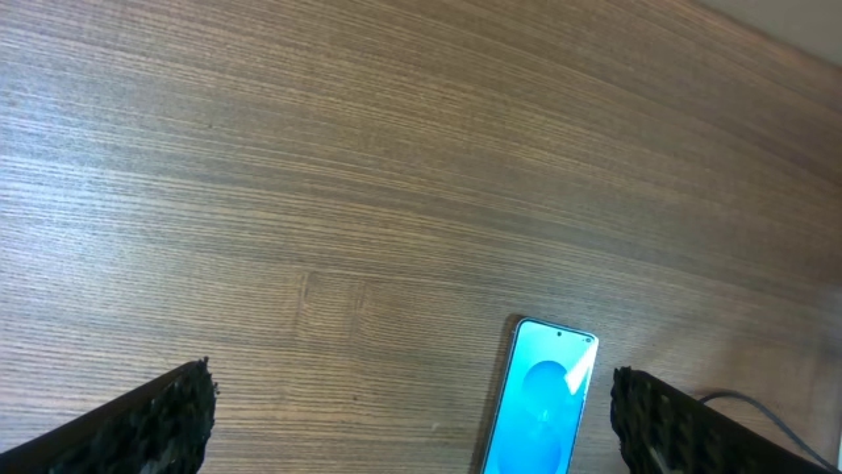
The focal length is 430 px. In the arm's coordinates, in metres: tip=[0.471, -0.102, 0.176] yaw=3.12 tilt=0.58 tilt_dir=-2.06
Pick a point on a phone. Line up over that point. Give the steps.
Phone: at (554, 349)
Spot straight below the gripper: (335, 305)
Gap right in the picture ≈ 0.159 m
Gap up in the picture ≈ -0.035 m
Picture right, in the arm's axes = (cos(yaw), sin(yaw)) = (cos(3.12), sin(3.12)) = (-1.000, 0.022)
Picture up, in the arm's axes = (-sin(yaw), cos(yaw)) = (-0.022, -1.000)
Move = gap right × picture right + gap up × picture up = 0.159 × (-1.000, 0.022) + (-0.035) × (-0.022, -1.000) = (-0.158, 0.038) m
Target = tip + move = (0.471, -0.102) + (-0.158, 0.038) = (0.313, -0.064) m
Distance to move = √((-0.158)² + 0.038²) = 0.163 m
Already lined up (within 0.02 m)? 0.163 ≥ 0.02, so no
